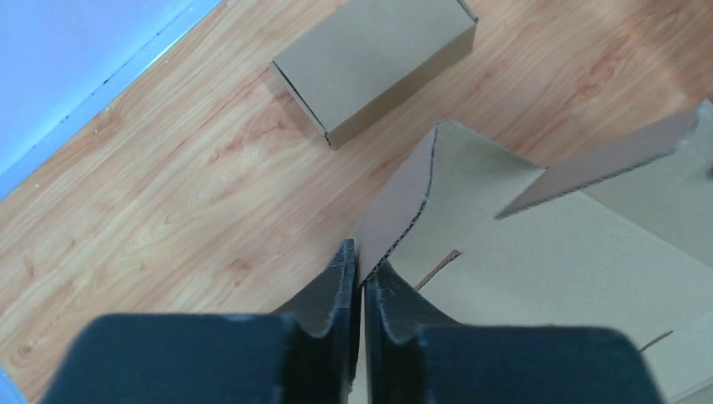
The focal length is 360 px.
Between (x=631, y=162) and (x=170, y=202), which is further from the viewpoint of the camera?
(x=170, y=202)

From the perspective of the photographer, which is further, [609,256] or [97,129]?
[97,129]

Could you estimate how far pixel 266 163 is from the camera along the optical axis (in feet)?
1.299

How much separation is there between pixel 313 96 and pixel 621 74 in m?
0.320

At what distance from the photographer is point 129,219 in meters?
0.404

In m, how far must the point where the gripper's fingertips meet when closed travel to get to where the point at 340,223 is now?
0.241

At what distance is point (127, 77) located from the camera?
0.411 m

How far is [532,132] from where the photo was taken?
0.379 meters

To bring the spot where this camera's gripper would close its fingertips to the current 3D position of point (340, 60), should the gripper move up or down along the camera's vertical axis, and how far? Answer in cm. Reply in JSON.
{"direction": "up", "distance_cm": 15.4}

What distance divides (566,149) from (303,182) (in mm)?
279

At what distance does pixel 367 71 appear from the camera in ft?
1.114

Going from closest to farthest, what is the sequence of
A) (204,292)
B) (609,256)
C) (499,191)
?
(499,191), (609,256), (204,292)

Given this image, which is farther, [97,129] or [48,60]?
[97,129]

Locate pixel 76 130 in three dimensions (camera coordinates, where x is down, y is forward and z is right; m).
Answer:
(-0.087, 0.412, -0.329)

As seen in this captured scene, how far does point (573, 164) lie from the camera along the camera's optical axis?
0.481 feet

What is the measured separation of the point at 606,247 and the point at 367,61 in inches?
9.78

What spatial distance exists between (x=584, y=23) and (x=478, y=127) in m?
0.156

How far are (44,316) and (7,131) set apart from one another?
20.8 cm

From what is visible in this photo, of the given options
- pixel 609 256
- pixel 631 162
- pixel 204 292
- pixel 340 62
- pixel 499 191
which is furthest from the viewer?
pixel 204 292

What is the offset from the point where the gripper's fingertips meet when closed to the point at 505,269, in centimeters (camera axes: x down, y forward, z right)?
(2.0, 6.2, 8.5)

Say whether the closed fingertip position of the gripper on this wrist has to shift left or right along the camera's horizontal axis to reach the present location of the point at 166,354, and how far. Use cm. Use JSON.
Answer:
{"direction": "left", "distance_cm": 1.6}

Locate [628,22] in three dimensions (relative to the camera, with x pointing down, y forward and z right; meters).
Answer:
(-0.191, 0.375, 0.277)

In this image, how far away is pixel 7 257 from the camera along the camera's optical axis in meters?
0.412

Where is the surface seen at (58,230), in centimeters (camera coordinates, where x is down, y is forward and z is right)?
(2.8, 40.9, -34.7)

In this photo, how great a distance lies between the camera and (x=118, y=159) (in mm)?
407

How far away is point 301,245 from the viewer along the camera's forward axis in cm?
39.1

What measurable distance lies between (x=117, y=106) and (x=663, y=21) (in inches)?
23.50
